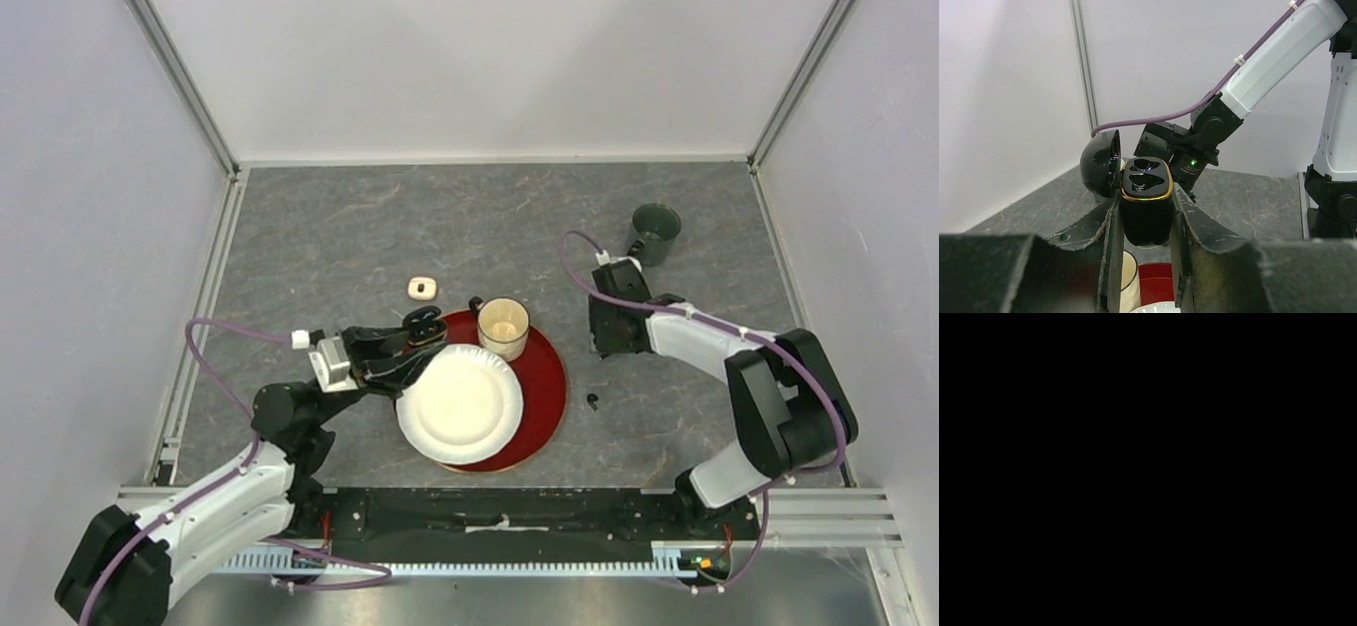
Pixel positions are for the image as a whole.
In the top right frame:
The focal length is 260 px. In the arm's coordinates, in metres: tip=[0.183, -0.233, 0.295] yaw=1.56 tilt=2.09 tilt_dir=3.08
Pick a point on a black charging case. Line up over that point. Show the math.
Black charging case: at (1146, 219)
Where the gripper would land: (1149, 189)
Error right in the image ≈ -0.001 m
Error up in the image ≈ -0.030 m
Image right, in the arm's axes = (cos(yaw), sin(yaw)) = (cos(1.56), sin(1.56)) = (0.011, 1.000)
Image up, in the arm's axes = (-sin(yaw), cos(yaw)) = (-1.000, 0.011)
Move = error right × image right + error up × image up = -0.001 × (0.011, 1.000) + (-0.030) × (-1.000, 0.011) = (0.030, -0.001) m
Target = tip + move = (0.183, -0.233) + (0.030, -0.001) = (0.213, -0.234) m
Length of the move = √(0.030² + (-0.001)²) = 0.030 m
Lined up to begin with (within 0.02 m)? 0.030 ≥ 0.02, so no
